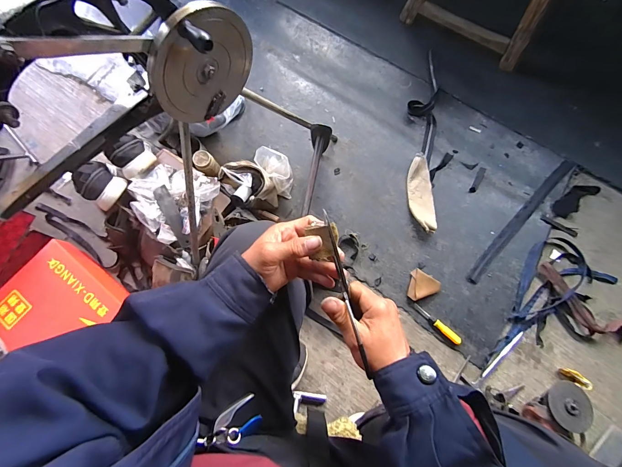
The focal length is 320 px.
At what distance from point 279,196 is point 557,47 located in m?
1.048

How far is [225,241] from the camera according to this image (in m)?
0.470

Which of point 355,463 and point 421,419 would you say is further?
point 355,463

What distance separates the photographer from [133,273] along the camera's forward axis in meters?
0.769

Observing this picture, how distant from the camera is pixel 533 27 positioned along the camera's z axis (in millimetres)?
784

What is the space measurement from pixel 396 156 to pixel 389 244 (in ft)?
0.794

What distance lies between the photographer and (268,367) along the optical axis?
42.7cm

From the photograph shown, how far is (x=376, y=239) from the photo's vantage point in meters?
0.815

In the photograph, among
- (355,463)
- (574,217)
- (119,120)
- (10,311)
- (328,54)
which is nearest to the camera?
(355,463)

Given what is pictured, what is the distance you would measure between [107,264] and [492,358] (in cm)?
92.3

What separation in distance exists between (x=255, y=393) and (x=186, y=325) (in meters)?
0.147

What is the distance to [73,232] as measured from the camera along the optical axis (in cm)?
78.8

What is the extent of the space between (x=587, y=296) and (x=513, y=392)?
0.276 metres

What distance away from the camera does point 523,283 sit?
75.7cm

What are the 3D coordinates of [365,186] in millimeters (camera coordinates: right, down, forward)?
(145, -124, 846)

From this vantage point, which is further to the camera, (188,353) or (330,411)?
(330,411)

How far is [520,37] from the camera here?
816 mm

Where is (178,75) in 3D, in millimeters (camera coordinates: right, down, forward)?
(-176, -211, 426)

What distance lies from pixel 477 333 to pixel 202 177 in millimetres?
740

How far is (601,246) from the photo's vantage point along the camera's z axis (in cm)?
76.6

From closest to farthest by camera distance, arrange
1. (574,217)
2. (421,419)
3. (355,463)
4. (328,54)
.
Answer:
(421,419)
(355,463)
(574,217)
(328,54)

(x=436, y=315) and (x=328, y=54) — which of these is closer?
(x=436, y=315)

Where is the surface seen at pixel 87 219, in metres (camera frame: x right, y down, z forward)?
(-0.561, -0.036, 0.801)
